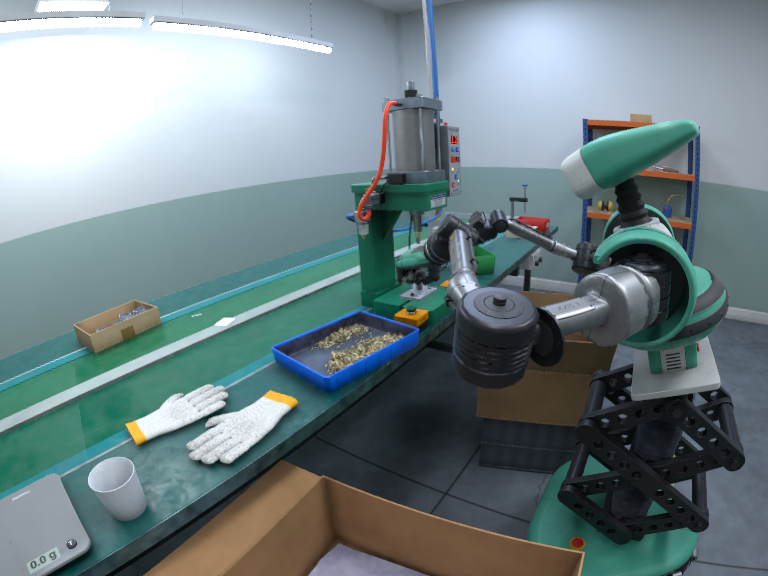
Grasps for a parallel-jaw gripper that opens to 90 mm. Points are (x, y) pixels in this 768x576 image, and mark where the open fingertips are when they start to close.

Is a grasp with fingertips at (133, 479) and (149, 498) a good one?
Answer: Yes

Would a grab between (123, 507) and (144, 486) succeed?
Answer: No

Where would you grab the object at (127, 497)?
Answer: [[102, 511], [148, 487]]

